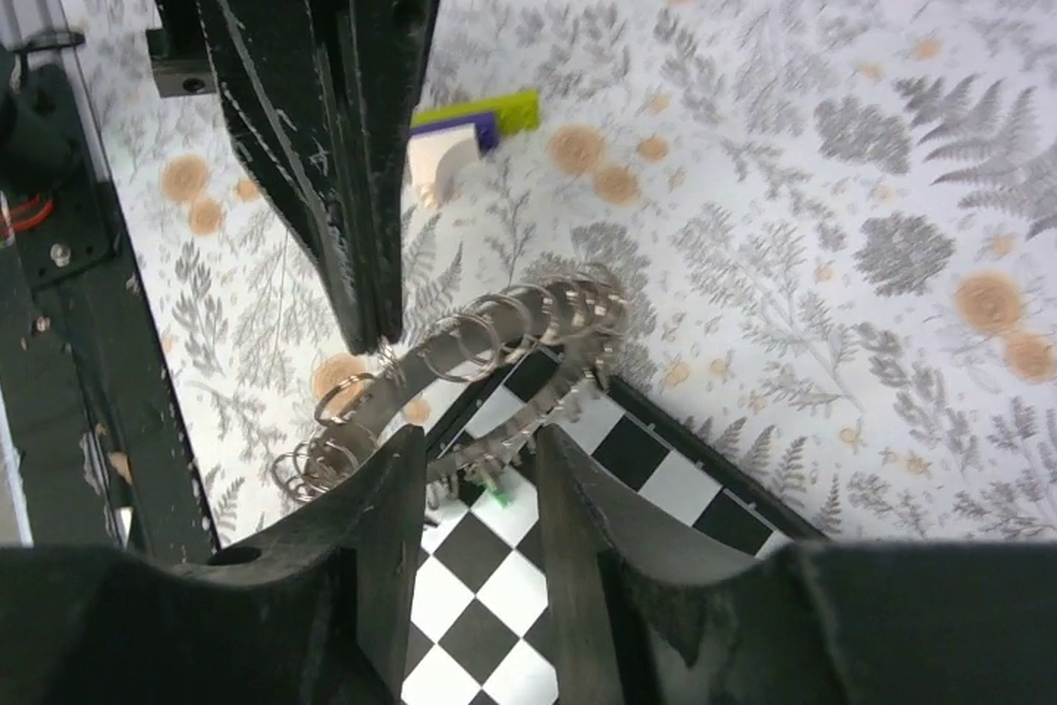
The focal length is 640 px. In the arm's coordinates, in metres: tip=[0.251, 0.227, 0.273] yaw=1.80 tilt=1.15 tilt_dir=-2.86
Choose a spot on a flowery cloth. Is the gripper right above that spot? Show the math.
Flowery cloth: at (816, 160)
Spot straight below the gripper: (533, 501)
Gap right in the picture ≈ 0.205 m
Gap up in the picture ≈ 0.230 m
Picture right, in the arm's axes = (cos(yaw), sin(yaw)) = (cos(1.80), sin(1.80)) = (-0.227, 0.974)
Picture up, in the arm's axes = (-sin(yaw), cos(yaw)) = (-0.974, -0.227)
Move = gap right × picture right + gap up × picture up = 0.205 × (-0.227, 0.974) + 0.230 × (-0.974, -0.227) = (-0.271, 0.147) m
Goal = tip + move = (0.251, 0.227) + (-0.271, 0.147) = (-0.020, 0.374) m
Length of the move = √((-0.271)² + 0.147²) = 0.308 m
Lined up (within 0.02 m)? 0.308 ≥ 0.02, so no
